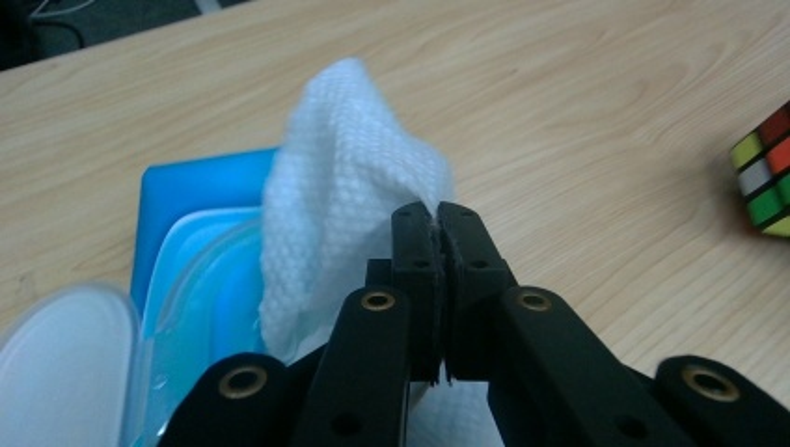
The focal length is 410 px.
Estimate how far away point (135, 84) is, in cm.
29.1
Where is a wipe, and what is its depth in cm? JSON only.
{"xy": [354, 168], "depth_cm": 11.5}
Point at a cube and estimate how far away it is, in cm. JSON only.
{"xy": [761, 153], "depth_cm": 21.1}
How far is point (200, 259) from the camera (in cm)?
13.8
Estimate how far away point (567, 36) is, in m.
0.33
